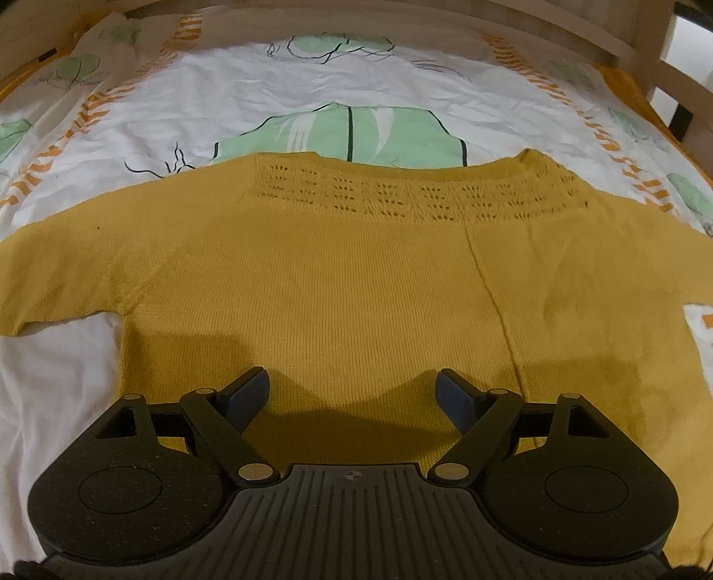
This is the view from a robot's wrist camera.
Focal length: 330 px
Give me the depth of the small mustard-yellow knitted sweater at (356, 277). Give it in millimeters. Answer: ~176 mm
Give me the depth of the white sheet at (311, 103). Give it in millimeters. Answer: ~332 mm
Give me the depth of the spot at (251, 463). Give it in millimeters. Answer: ~62 mm
Give me the depth of the spot at (76, 277). Give it in millimeters. Answer: ~160 mm
Give me the depth of the spot at (319, 259). Give it in millimeters. Answer: ~183 mm
Give me the depth of the spot at (76, 263). Give it in millimeters. Answer: ~167 mm
Which is more close to camera, the spot at (635, 279) or the spot at (371, 484)? Answer: the spot at (371, 484)
